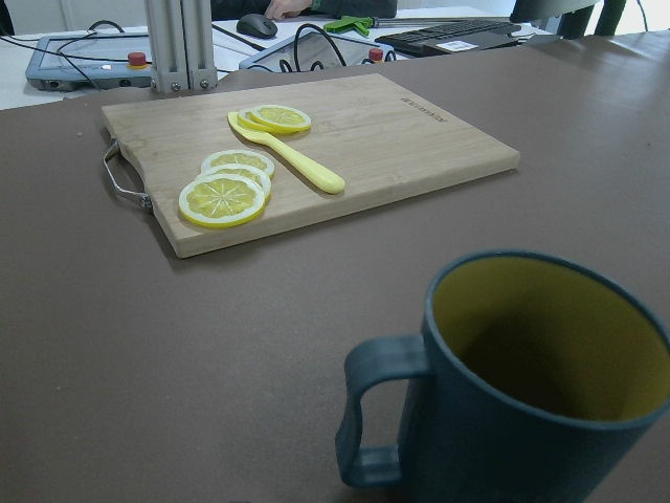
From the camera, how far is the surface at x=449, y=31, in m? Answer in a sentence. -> Relative to the camera, the surface at x=449, y=31 sits at a depth of 1.194 m.
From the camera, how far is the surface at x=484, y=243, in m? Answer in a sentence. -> Relative to the camera, the surface at x=484, y=243 sits at a depth of 0.364 m.
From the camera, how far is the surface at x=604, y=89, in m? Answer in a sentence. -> Relative to the camera, the surface at x=604, y=89 sits at a depth of 0.686 m.
